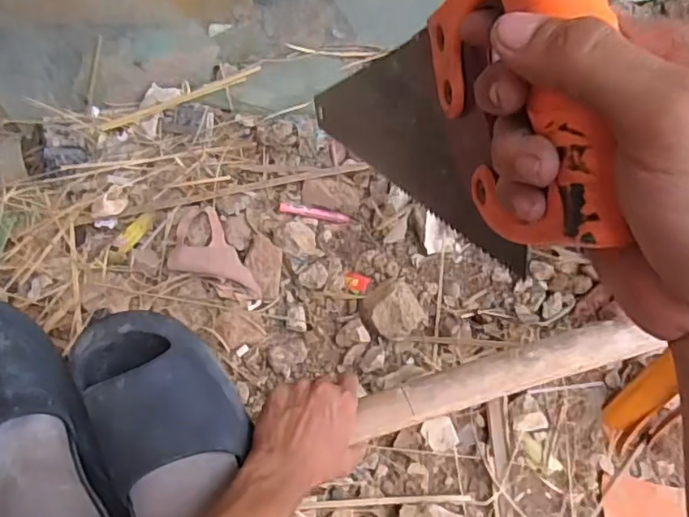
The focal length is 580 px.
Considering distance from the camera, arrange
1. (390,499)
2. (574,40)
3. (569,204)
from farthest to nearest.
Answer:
(390,499) > (569,204) > (574,40)

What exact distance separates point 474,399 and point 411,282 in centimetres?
22.7

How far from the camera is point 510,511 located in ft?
2.205

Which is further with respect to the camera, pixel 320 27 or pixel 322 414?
pixel 320 27

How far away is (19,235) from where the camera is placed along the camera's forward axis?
0.721 metres

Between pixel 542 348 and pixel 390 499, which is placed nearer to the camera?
pixel 542 348

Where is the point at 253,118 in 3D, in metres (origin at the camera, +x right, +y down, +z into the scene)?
(-0.133, -0.204, 0.837)

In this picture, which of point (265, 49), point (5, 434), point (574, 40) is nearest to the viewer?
point (574, 40)

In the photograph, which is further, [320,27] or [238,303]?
[320,27]

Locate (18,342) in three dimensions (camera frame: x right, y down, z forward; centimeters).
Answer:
(-29.7, 7.7, 51.8)

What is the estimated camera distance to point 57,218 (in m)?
0.721

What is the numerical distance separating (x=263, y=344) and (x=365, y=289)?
0.151 meters

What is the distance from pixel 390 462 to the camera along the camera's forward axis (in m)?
0.694

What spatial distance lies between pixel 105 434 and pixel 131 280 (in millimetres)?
276

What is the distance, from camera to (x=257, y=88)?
0.848 m

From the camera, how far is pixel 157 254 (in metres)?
0.747

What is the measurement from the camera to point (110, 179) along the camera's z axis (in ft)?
2.509

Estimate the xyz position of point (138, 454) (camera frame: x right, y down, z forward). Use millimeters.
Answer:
(-172, 163, 479)

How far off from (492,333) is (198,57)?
22.50 inches

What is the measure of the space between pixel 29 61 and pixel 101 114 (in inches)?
4.24

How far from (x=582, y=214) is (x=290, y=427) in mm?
376

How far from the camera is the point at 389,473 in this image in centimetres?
68.7

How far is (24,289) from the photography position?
0.695 metres
